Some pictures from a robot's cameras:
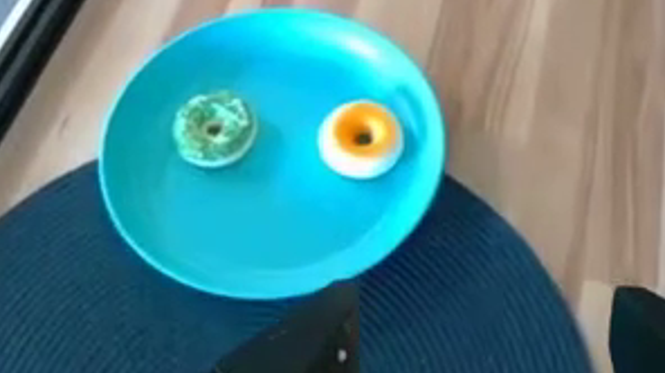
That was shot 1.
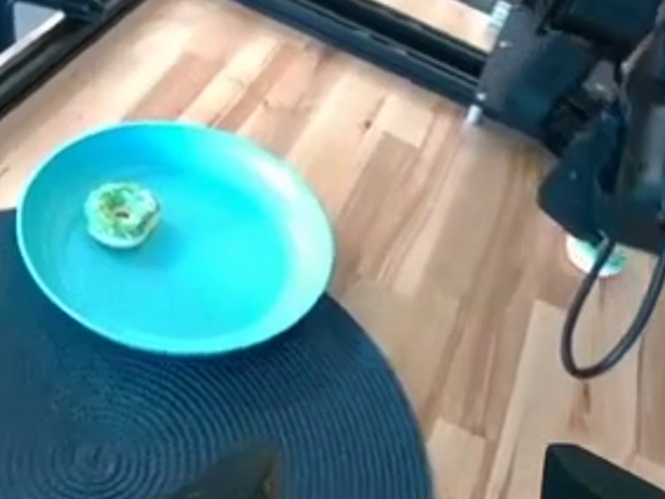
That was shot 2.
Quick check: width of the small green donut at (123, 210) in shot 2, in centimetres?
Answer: 4.8 centimetres
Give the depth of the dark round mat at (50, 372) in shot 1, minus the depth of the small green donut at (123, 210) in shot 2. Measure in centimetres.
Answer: -12.5 centimetres
